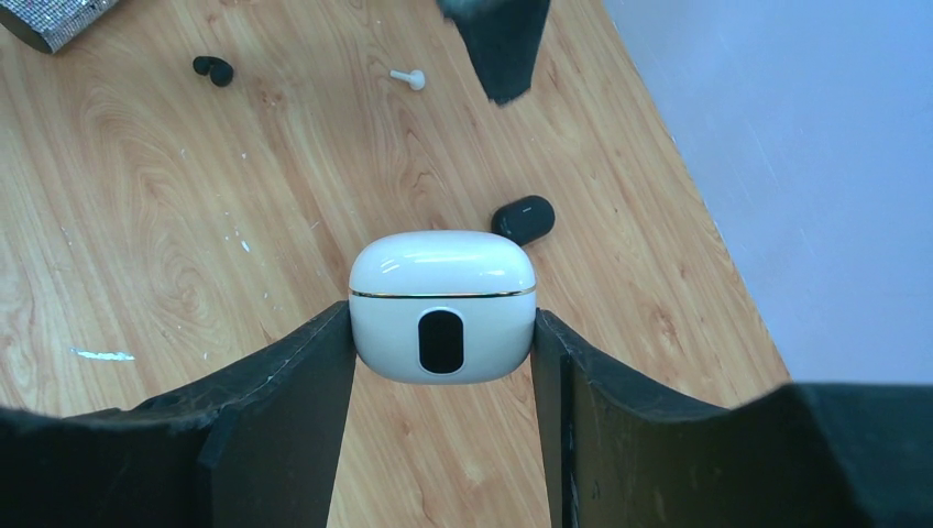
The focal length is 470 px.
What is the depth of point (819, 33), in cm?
42.4
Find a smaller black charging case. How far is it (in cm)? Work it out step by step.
Pixel: (523, 219)
Edges: (513, 201), (532, 241)
Span in pixels = √((532 − 513)² + (241 − 201)²) = 44 px
True span ≈ 3.9 cm
Distance from the camera = focal length × true span / span in pixels = 470 × 3.9 / 44 = 41.7 cm
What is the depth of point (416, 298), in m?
0.13
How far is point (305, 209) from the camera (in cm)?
36.0
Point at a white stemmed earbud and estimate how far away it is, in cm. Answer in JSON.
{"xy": [409, 79], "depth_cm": 41.7}
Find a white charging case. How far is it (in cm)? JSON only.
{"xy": [442, 270], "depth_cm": 12.6}
